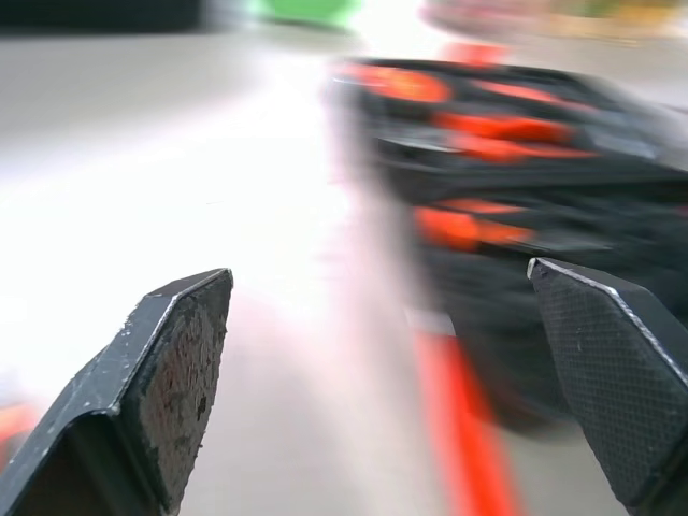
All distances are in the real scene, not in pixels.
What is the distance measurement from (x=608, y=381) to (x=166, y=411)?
0.234 feet

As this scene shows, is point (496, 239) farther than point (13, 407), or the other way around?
point (496, 239)

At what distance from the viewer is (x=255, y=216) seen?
21.2 centimetres

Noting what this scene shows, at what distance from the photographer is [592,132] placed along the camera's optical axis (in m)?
0.280

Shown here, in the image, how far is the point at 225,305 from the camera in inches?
3.74

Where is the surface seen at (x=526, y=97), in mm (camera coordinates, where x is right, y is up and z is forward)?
(127, 113, 295)

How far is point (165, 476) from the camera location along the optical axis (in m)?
0.064

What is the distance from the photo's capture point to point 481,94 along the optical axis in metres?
0.290

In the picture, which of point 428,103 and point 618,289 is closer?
point 618,289

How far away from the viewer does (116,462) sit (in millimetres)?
57

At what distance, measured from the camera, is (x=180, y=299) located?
7.3cm

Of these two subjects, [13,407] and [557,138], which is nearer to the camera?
[13,407]

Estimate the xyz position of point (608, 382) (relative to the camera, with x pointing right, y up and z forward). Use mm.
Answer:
(44, -21, 70)

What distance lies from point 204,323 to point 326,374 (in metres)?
0.082

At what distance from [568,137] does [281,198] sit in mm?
188

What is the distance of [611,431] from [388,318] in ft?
0.362

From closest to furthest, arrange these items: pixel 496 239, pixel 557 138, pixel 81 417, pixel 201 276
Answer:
pixel 81 417 < pixel 201 276 < pixel 496 239 < pixel 557 138

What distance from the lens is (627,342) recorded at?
0.065 meters

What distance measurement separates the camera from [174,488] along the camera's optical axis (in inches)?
2.62

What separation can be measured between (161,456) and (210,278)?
0.116 ft

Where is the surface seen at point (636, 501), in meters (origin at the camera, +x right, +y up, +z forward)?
(0.043, -0.036, 0.062)

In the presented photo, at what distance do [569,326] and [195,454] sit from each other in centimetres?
7.4

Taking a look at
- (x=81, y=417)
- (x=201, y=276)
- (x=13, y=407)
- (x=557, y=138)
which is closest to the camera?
(x=81, y=417)
